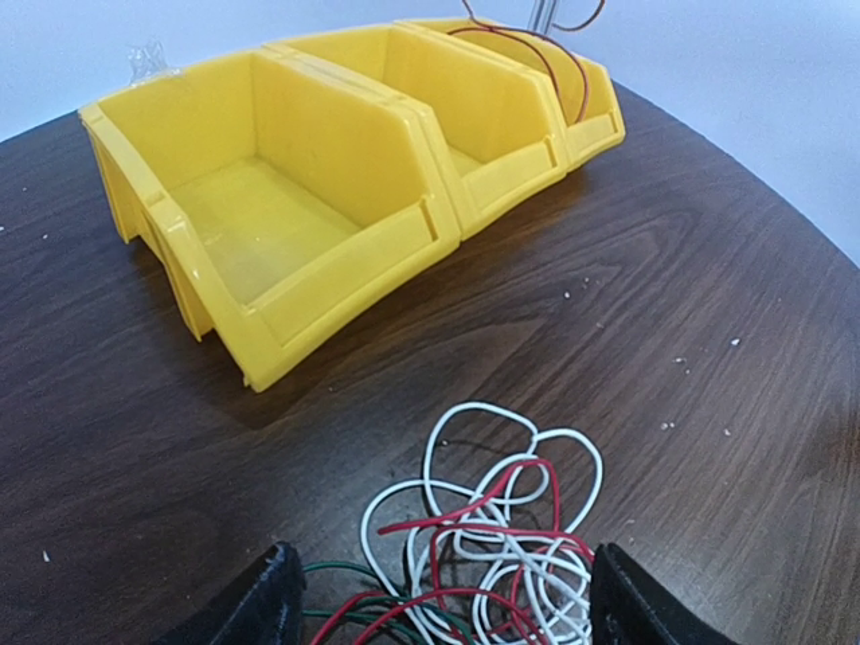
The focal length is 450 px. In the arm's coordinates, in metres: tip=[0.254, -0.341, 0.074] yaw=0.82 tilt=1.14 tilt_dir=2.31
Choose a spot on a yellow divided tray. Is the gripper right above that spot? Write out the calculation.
Yellow divided tray: pixel (293, 175)
Going straight down, the gripper lands at: (424, 591)
Error right in the image ≈ -0.088 m
Error up in the image ≈ 0.224 m
Image right, in the arm's axes = (cos(yaw), sin(yaw)) = (cos(0.82), sin(0.82)) = (0.682, 0.731)
Image up, in the arm's axes = (-sin(yaw), cos(yaw)) = (-0.731, 0.682)
Move = error right · image right + error up · image up = -0.088 · (0.682, 0.731) + 0.224 · (-0.731, 0.682) = (-0.224, 0.088) m
Goal = tip + move = (0.254, -0.341) + (-0.224, 0.088) = (0.030, -0.253) m
Distance to move = √((-0.224)² + 0.088²) = 0.241 m
Lined up (within 0.02 m)? 0.241 ≥ 0.02, so no
